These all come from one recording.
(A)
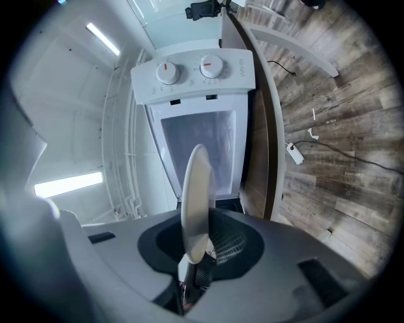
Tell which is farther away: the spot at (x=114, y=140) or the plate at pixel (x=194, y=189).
The spot at (x=114, y=140)
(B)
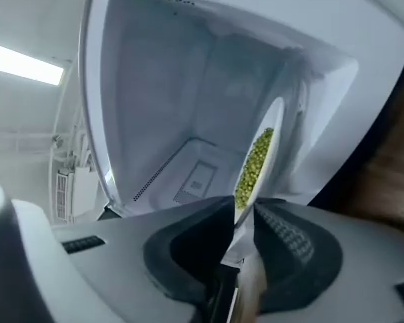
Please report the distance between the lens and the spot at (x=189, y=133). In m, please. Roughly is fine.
About 0.41 m
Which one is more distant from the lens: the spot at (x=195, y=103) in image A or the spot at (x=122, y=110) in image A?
The spot at (x=122, y=110) in image A
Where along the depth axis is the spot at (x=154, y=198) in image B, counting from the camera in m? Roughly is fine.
About 0.29 m
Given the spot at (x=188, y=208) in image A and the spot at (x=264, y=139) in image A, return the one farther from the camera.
The spot at (x=264, y=139) in image A
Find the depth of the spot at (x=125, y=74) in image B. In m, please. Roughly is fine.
About 0.13 m
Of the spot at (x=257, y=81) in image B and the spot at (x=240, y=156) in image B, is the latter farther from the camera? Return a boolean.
True
